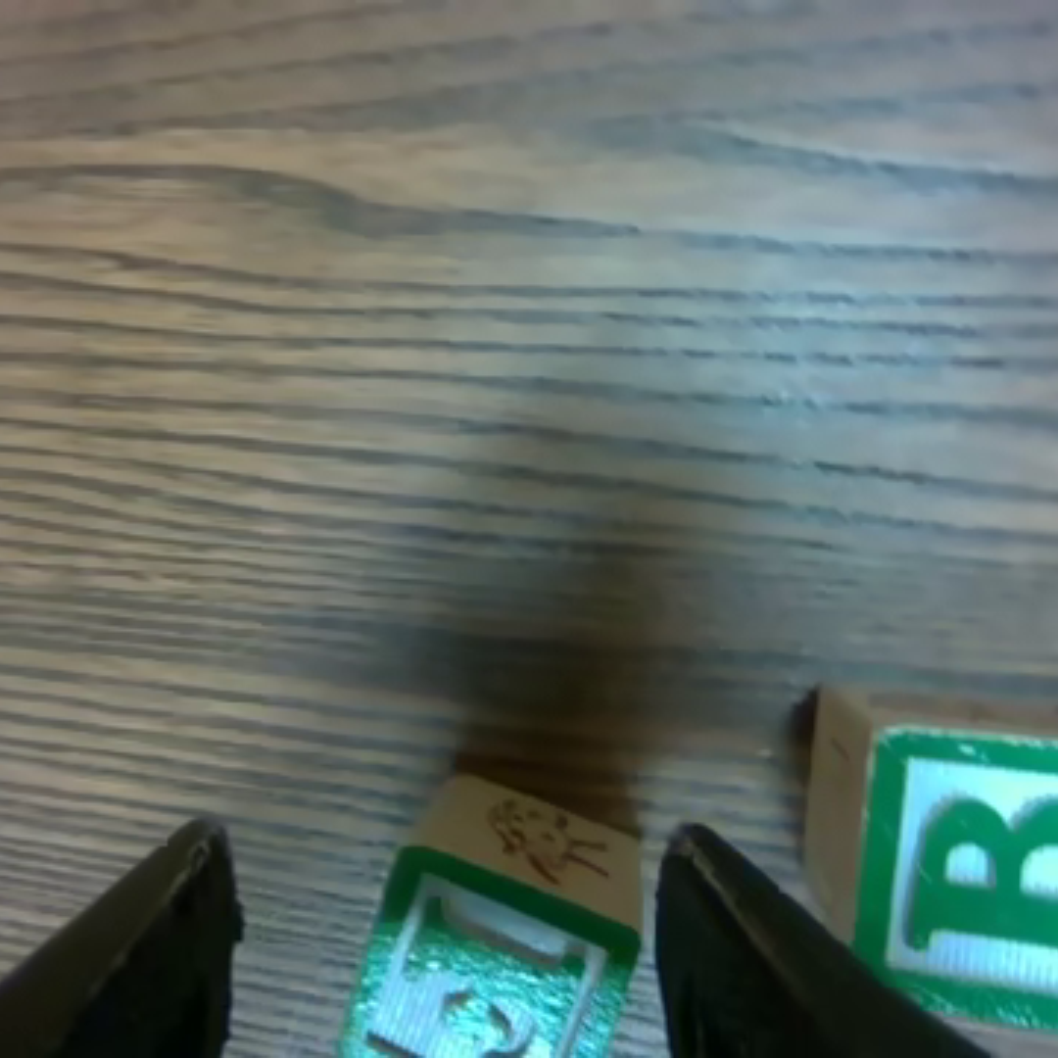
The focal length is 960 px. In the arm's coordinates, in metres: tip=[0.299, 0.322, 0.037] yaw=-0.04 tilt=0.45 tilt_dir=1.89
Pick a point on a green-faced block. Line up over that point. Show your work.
Green-faced block: pixel (495, 956)
Where the gripper would land: (461, 827)
Offset right in the picture ≈ 0.004 m
Offset up in the picture ≈ -0.012 m
Picture right, in the arm's axes = (cos(yaw), sin(yaw)) = (cos(-0.04), sin(-0.04)) = (0.999, -0.040)
Picture up, in the arm's axes = (-sin(yaw), cos(yaw)) = (0.040, 0.999)
Move = offset right × picture right + offset up × picture up = 0.004 × (0.999, -0.040) + (-0.012) × (0.040, 0.999) = (0.004, -0.012) m
Target = tip + move = (0.299, 0.322) + (0.004, -0.012) = (0.303, 0.310) m
Distance to move = √(0.004² + (-0.012)²) = 0.013 m
Already lined up (within 0.02 m)? 0.013 < 0.02, so yes
